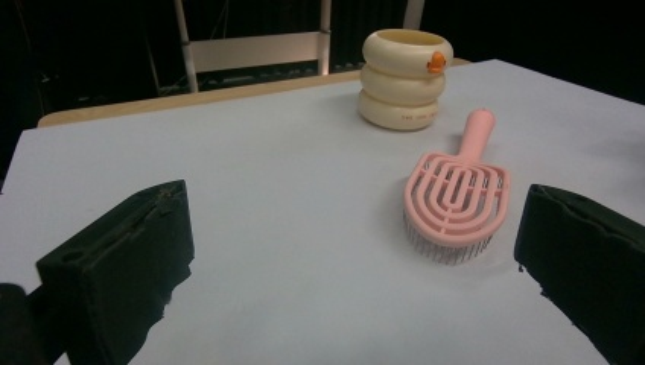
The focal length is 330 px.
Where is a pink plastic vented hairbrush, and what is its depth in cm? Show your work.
Location: (458, 187)
Edge pixels: (406, 186), (508, 186)
Apparent size = 508 − 406 = 102 px
Physical size ≈ 8.2 cm
Depth = focal length × physical size ÷ apparent size = 330 × 8.2 ÷ 102 = 26.5 cm
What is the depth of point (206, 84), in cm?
185.8
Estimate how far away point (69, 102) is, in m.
1.525
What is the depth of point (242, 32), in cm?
182.7
